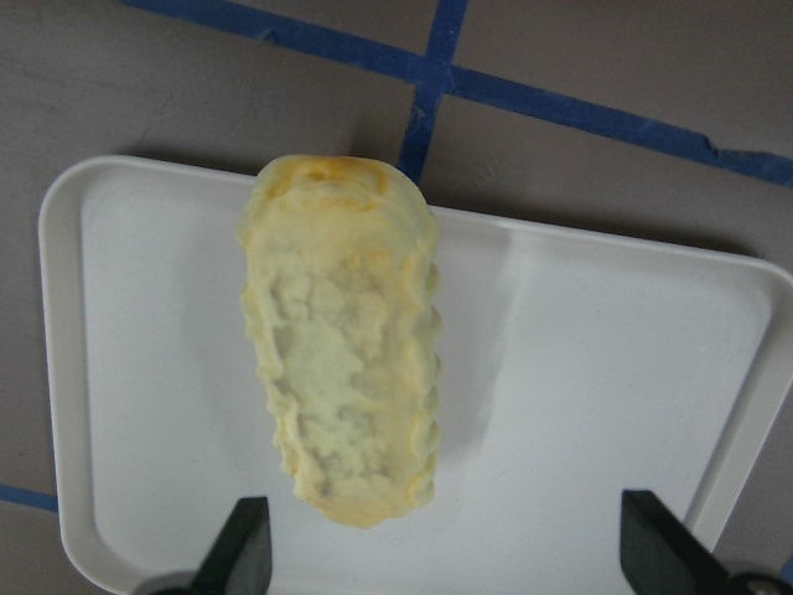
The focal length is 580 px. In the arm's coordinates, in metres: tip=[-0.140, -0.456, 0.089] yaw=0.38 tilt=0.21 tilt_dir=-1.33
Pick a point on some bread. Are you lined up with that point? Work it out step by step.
Bread: at (340, 232)
Going straight down, the gripper lands at: (436, 416)
Offset right in the image ~ -0.029 m
Offset up in the image ~ 0.070 m
Image right, in the arm's axes = (cos(yaw), sin(yaw)) = (cos(0.38), sin(0.38)) = (0.929, 0.371)
Image up, in the arm's axes = (-sin(yaw), cos(yaw)) = (-0.371, 0.929)
Move = offset right * image right + offset up * image up = -0.029 * (0.929, 0.371) + 0.070 * (-0.371, 0.929) = (-0.053, 0.054) m
New position = tip + move = (-0.140, -0.456) + (-0.053, 0.054) = (-0.193, -0.402) m
Length of the move = sqrt((-0.053)**2 + 0.054**2) = 0.076 m
Lined up (within 0.02 m)? 0.076 >= 0.02, so no
